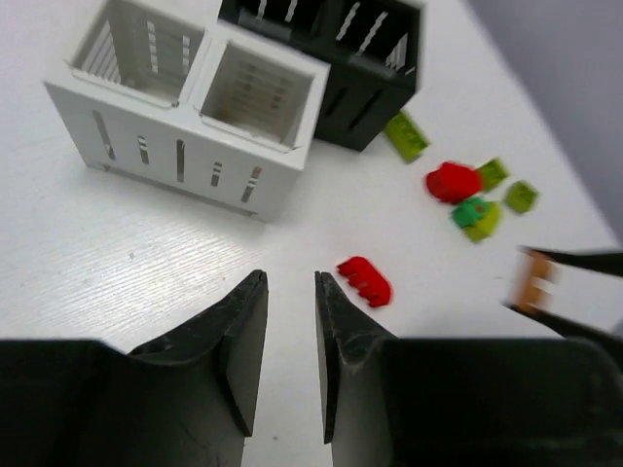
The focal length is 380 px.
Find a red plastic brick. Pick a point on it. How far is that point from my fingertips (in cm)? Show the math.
Where the fingertips would meet: pixel (290, 280), depth ≈ 14.9 cm
Red plastic brick: pixel (364, 276), depth ≈ 39.4 cm
Forward = object depth - fingertip depth = 39.4 - 14.9 = 24.5 cm
Right of the fingertips ≈ 6.7 cm
Down from the fingertips ≈ 2.4 cm
Total distance = √(forward² + right² + down²) = √(24.5² + 6.7² + 2.4²) = 25.5 cm
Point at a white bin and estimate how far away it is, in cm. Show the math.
Pixel: (212, 140)
Edges: (58, 62), (310, 140)
Apparent size = √((310 - 58)² + (140 - 62)²) = 264 px
Real size ≈ 18.4 cm
Depth = focal length × real size / apparent size = 380 × 18.4 / 264 = 26.5 cm
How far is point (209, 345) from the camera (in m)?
0.08
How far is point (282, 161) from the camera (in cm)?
29.1
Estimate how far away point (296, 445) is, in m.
0.36
